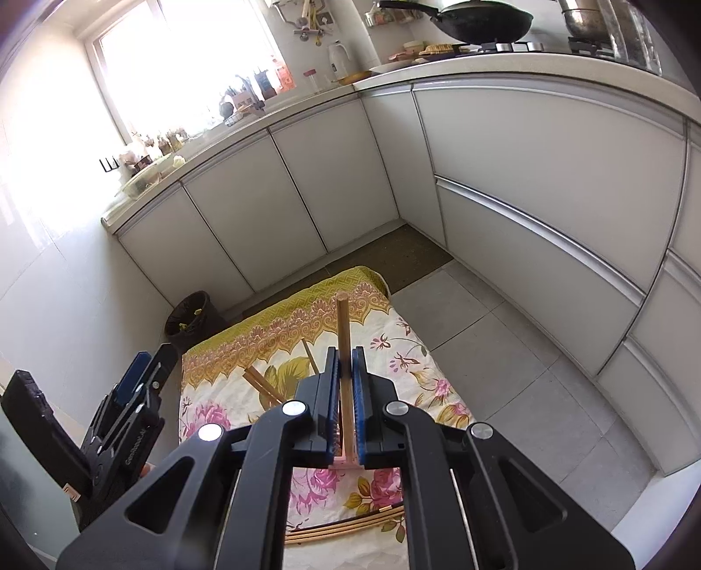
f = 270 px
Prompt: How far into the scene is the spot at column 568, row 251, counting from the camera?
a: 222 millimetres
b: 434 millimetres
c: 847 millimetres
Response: b

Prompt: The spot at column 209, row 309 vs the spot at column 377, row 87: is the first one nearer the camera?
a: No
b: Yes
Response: a

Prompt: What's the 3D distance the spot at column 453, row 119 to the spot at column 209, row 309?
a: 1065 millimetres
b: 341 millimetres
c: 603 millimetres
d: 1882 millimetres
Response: a

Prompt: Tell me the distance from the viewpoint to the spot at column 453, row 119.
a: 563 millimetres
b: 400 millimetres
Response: a

